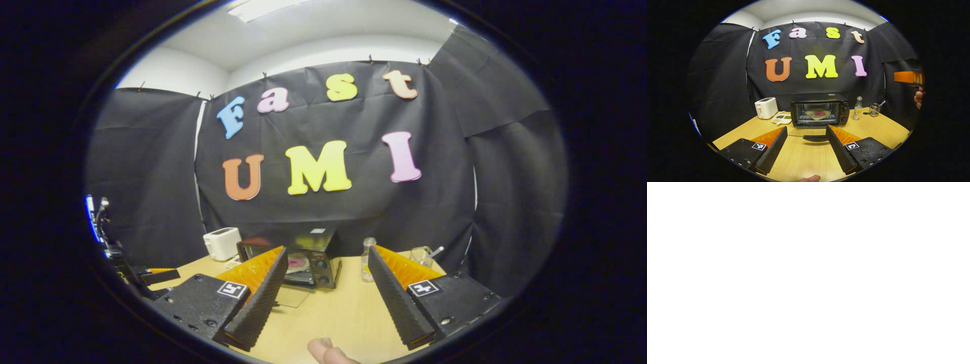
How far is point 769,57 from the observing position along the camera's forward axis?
2.477 ft

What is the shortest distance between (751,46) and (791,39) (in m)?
0.52

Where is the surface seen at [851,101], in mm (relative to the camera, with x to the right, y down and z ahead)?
(457, 98, 735)

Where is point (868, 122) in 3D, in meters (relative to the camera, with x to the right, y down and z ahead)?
(0.411, 0.224, 0.391)

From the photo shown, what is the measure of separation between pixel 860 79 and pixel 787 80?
74.6 centimetres

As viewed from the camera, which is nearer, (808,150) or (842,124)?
(808,150)

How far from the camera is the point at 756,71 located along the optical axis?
2.435 ft

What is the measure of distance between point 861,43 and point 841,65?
509mm

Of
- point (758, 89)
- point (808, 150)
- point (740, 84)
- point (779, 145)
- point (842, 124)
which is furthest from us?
point (758, 89)

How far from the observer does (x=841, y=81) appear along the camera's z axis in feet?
2.39

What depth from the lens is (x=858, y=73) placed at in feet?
2.29

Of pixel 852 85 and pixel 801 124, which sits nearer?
pixel 801 124

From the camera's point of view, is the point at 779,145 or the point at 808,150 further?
the point at 808,150

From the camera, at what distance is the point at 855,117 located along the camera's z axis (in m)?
0.45

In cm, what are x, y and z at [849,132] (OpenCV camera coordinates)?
(23.3, 24.4, 34.9)

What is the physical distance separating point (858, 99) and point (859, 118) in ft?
0.56

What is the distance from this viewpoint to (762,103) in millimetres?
519

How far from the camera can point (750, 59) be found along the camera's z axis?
0.70 m

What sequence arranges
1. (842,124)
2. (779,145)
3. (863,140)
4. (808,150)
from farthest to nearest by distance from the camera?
(842,124), (808,150), (779,145), (863,140)

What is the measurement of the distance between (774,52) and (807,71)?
0.46 meters

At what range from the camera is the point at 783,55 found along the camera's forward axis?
0.76 m

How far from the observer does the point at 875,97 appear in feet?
2.29

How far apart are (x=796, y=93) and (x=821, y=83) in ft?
0.87
